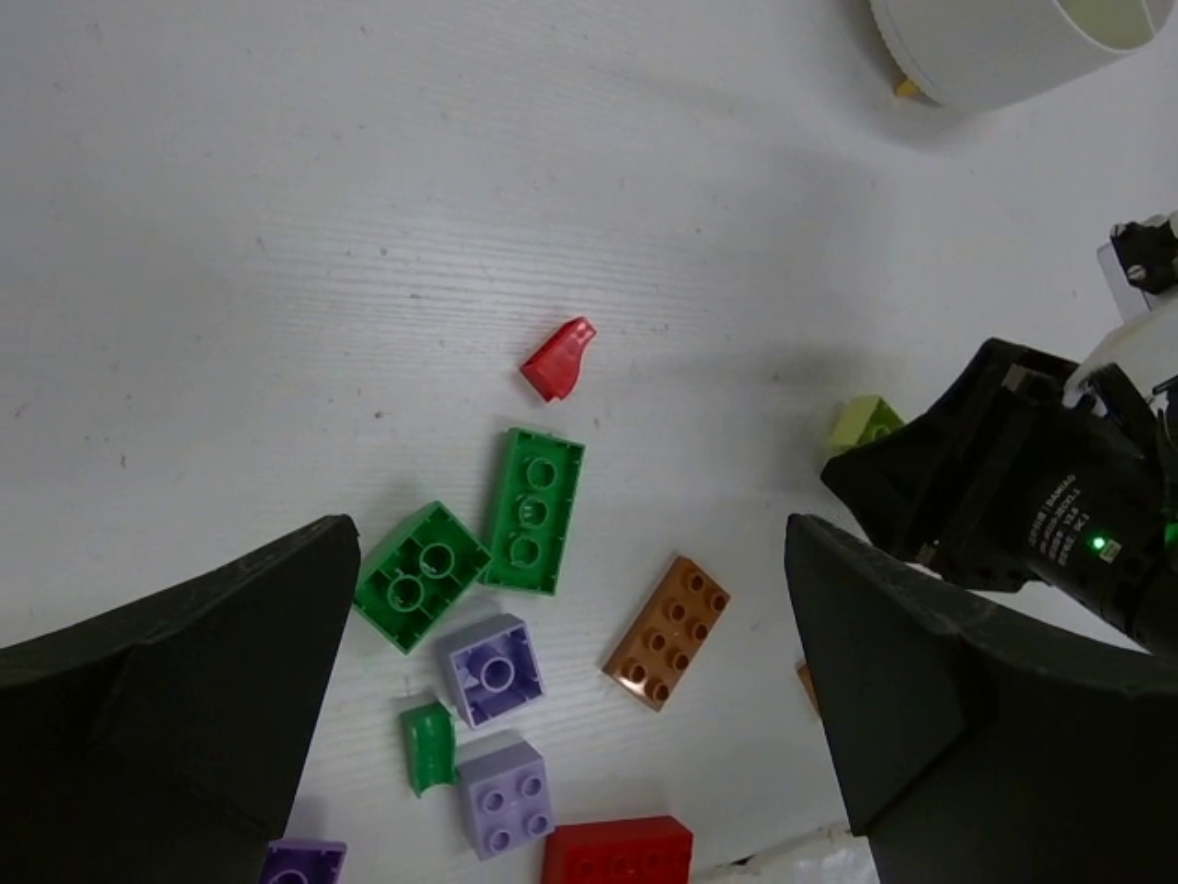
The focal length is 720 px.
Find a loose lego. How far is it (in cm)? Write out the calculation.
Pixel: (536, 511)
Opposite edges: (515, 589), (545, 435)
Span in pixels = sqrt((545 - 515)^2 + (589 - 435)^2) = 157 px
True span: about 6.4 cm
Distance from the camera = focal length * true span / span in pixels = 720 * 6.4 / 157 = 29.4 cm
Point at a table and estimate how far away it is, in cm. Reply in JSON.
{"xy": [278, 221], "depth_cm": 25.8}
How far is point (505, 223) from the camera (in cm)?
29.7
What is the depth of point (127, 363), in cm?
23.7
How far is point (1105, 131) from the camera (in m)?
0.500
